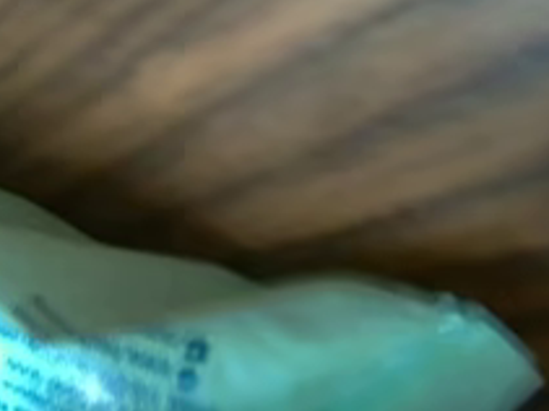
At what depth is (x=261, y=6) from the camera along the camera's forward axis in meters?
0.08

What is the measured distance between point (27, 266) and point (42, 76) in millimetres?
23

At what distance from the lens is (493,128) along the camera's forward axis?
7.6 centimetres

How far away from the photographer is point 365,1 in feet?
0.25

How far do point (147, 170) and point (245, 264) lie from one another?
15 millimetres

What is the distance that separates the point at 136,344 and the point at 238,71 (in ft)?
0.09

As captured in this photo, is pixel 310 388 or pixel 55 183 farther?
pixel 55 183

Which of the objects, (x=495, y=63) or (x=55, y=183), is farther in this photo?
(x=55, y=183)

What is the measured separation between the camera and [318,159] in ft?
0.28

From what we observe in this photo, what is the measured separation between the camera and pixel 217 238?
9.4 centimetres

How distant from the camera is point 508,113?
0.07 meters

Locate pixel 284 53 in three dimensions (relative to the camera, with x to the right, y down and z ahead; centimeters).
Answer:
(0.1, -1.5, 8.1)

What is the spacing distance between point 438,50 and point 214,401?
0.04m

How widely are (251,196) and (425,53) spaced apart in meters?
0.02

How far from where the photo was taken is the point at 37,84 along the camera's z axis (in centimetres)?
9.6

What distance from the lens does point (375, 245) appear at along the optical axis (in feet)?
0.28

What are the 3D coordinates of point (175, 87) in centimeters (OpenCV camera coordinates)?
(-1.1, -1.3, 8.8)

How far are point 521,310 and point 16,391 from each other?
0.05 metres

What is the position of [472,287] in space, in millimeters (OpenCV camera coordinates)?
(19, 8, 84)

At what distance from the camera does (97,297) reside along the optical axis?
0.281 feet
